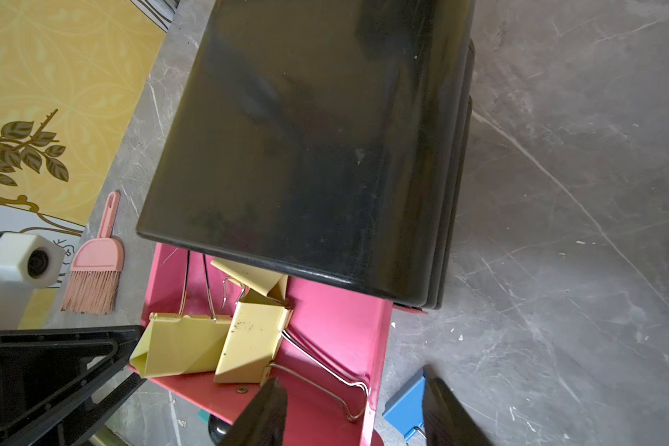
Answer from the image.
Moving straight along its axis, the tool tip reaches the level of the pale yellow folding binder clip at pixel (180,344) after 62 millimetres.
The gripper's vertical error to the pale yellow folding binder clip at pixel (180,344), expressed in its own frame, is 47 millimetres down.
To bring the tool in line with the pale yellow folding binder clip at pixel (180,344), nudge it left.
